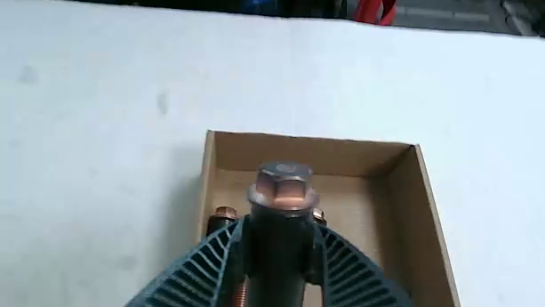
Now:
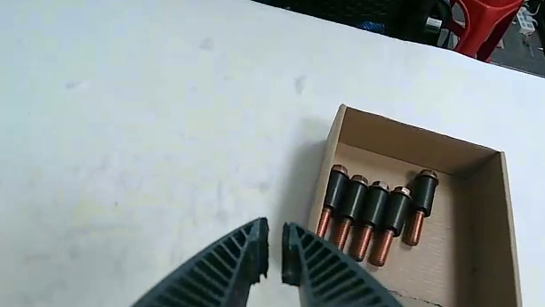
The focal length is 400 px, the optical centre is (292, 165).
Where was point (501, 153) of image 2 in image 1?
[416, 146]
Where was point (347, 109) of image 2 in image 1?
[216, 135]
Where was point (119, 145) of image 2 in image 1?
out of view
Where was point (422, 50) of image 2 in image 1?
[309, 26]
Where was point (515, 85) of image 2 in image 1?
[419, 48]
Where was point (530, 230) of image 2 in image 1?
[465, 222]
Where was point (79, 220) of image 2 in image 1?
out of view
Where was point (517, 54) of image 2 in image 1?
out of view
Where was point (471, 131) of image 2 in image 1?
[380, 115]
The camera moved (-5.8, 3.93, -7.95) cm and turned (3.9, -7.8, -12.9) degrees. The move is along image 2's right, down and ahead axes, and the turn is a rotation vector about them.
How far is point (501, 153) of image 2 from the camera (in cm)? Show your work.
Same point in image 1: (416, 146)
Lens distortion: small
Corrected for the turn = (416, 146) rotated by (-3.9, 7.8, 12.9) degrees = (477, 209)
Shift in y = 209 - 153 = 56 px
Pixels from centre = 209 - 165 = 44 px
Depth = (focal length × move down - pixels from centre × move ahead) / shift = (400 × 3.93 - 44 × (-7.95)) / 56 = (1572 - (-349.8)) / 56 = 1921.8 / 56 = 34.3 cm
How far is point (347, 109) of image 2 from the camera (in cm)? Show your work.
Same point in image 1: (216, 135)
Lens distortion: small
Corrected for the turn = (216, 135) rotated by (-3.9, 7.8, 12.9) degrees = (276, 153)
Shift in x = 276 - 347 = -71 px
Pixels from centre = 276 - 292 = -16 px
Depth = (focal length × move right - pixels from centre × move ahead) / shift = (400 × (-5.8) - (-16) × (-7.95)) / (-71) = (-2320 - 127.2) / (-71) = -2447.2 / (-71) = 34.5 cm
